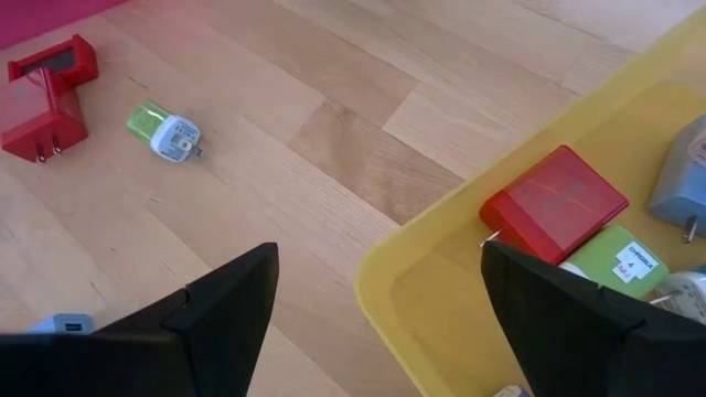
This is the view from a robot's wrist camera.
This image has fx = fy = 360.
**Does the green charger seen at (613, 260) appear somewhere other than left of the photo's centre?**
Yes

**Splitting the photo down the middle, which half would be wrong to throw away if the red block seen at (553, 208) is needed, left or right?**
Right

**Nudging the red block seen at (553, 208) sideways with fingers on its left side in the camera's view: toward the gripper or away from the gripper?**
Away from the gripper

**With pixel x growing to the right, is the gripper's x-coordinate larger or smaller than the green charger seen at (613, 260)'s in the camera image?**
Smaller

